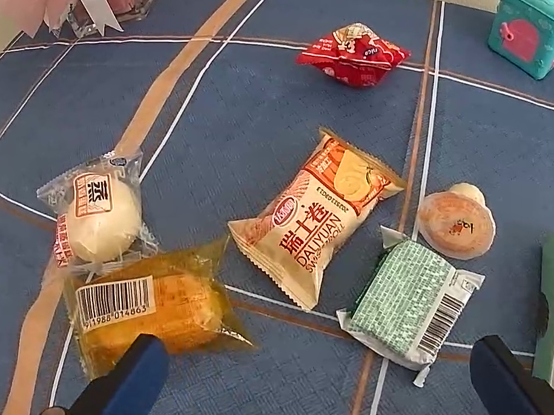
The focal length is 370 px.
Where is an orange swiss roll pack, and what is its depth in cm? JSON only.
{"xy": [315, 221], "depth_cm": 19.7}
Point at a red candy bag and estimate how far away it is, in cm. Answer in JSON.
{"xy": [353, 57], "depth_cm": 25.1}
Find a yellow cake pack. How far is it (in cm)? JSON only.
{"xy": [148, 311], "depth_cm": 16.6}
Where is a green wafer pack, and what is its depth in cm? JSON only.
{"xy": [408, 302], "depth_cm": 18.5}
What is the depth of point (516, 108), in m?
0.275
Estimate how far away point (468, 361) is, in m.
0.193
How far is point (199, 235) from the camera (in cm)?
23.2
